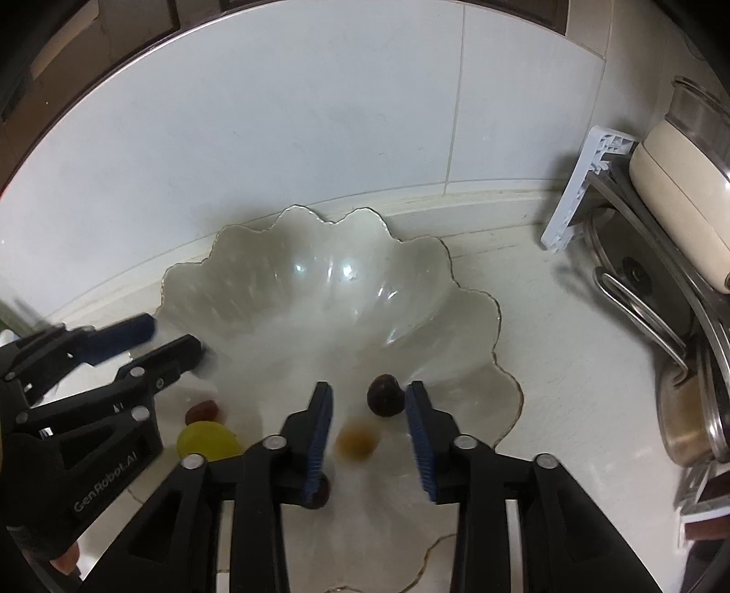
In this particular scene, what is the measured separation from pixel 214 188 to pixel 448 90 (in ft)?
0.686

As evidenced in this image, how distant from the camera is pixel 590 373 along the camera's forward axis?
208 mm

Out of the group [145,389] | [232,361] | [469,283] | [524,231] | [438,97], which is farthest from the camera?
[524,231]

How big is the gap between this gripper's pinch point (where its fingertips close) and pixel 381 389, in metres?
0.061

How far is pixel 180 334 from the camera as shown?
0.204 meters

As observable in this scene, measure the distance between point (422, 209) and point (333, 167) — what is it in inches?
3.80

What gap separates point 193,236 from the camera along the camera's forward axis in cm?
22.6

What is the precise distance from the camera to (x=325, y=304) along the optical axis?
9.58 inches

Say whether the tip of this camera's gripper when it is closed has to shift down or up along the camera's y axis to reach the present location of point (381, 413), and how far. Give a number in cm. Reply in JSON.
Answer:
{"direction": "down", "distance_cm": 3.4}

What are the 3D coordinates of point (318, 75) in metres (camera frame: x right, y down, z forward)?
(-0.035, -0.165, 0.141)

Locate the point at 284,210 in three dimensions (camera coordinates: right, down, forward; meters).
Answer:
(-0.072, -0.088, 0.223)

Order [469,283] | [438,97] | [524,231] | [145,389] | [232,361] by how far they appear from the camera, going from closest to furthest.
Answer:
[145,389] → [438,97] → [232,361] → [469,283] → [524,231]

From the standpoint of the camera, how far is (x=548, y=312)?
0.245 meters

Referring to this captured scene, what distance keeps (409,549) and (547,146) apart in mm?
390

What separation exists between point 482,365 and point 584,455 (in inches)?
5.90

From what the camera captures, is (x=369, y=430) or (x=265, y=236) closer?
(x=369, y=430)

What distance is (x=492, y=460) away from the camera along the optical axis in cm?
6.7

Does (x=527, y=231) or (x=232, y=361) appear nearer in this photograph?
(x=232, y=361)

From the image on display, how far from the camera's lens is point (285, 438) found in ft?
0.263

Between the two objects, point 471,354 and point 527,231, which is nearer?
point 471,354

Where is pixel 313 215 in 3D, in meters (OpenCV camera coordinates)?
(-0.047, -0.082, 0.224)

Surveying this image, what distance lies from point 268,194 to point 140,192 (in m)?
0.121

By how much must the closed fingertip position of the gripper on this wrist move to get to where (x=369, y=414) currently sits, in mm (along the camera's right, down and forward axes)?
(-1, 37, 67)

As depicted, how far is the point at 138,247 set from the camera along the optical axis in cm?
20.8

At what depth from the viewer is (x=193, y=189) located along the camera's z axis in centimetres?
18.7

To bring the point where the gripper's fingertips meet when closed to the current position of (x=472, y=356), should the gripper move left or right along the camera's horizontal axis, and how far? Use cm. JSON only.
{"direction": "right", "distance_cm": 6.6}

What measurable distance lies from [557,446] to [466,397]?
0.374ft
